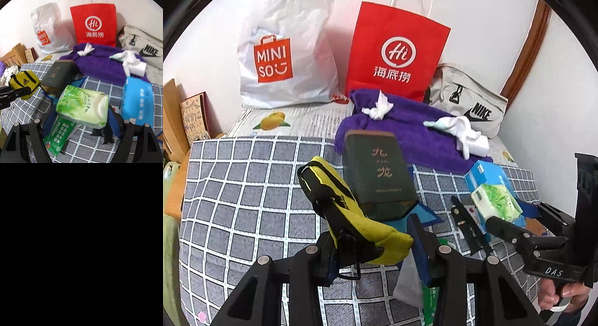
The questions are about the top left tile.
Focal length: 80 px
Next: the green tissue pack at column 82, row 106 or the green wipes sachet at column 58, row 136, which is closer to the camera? I'd say the green tissue pack.
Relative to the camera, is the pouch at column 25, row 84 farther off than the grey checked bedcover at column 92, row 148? Yes.
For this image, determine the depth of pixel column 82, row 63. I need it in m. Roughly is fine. Pixel column 82, row 63 sits about 0.33 m away.
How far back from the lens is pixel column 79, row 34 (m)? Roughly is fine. 0.39 m from the camera.
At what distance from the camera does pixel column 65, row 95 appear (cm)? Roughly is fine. I'd say 12 cm.
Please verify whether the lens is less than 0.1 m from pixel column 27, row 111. No.
